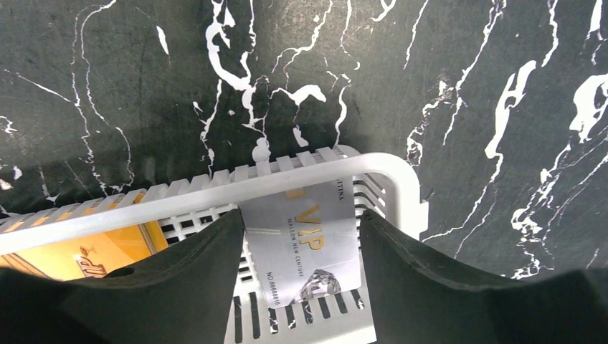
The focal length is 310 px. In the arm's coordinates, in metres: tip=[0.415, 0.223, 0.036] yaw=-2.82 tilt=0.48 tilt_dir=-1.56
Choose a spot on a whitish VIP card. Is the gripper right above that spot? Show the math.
Whitish VIP card: at (300, 222)
Where the gripper would land: (300, 214)
Error right in the picture ≈ -0.001 m
Error up in the picture ≈ -0.001 m
Picture right, in the arm's axes = (cos(yaw), sin(yaw)) = (cos(-2.82), sin(-2.82)) = (-0.949, -0.316)
Picture up, in the arm's axes = (-sin(yaw), cos(yaw)) = (0.316, -0.949)
Move = error right × picture right + error up × picture up = -0.001 × (-0.949, -0.316) + (-0.001) × (0.316, -0.949) = (0.001, 0.001) m
Target = tip + move = (0.415, 0.223) + (0.001, 0.001) = (0.416, 0.224) m
Distance to move = √(0.001² + 0.001²) = 0.001 m
Lined up (within 0.02 m)? 0.001 < 0.02, so yes
